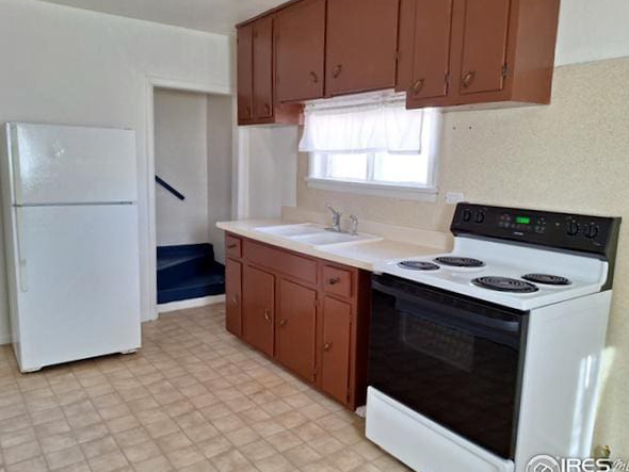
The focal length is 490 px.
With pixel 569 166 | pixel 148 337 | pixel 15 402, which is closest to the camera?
pixel 569 166

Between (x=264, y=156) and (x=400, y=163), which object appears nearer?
(x=400, y=163)

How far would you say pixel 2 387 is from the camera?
2.89 m

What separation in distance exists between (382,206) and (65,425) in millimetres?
2166

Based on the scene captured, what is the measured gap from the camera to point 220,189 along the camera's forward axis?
16.9 feet

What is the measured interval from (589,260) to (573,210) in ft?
0.84

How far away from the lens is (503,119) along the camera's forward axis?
7.93 feet

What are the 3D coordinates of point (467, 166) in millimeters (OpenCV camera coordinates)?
(816, -370, 2619)

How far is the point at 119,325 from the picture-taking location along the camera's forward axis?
130 inches

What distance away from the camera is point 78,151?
9.87 ft

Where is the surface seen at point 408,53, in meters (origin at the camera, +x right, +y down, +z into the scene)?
(0.47, -0.90, 2.44)

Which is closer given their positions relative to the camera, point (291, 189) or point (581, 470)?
point (581, 470)

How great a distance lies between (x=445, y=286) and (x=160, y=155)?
391cm

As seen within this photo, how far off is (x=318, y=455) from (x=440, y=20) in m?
2.11

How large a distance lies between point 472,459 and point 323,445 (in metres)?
0.76

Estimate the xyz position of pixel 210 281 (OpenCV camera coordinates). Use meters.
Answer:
(-0.99, 0.44, 4.69)

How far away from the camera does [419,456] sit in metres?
2.10

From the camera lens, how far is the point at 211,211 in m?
5.33

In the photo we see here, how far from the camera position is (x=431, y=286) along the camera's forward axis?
1.98 meters

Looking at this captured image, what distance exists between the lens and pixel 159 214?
16.7ft

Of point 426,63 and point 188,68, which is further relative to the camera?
point 188,68

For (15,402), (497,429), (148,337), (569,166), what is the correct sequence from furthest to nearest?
(148,337), (15,402), (569,166), (497,429)

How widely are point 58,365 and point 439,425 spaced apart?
2.52 meters
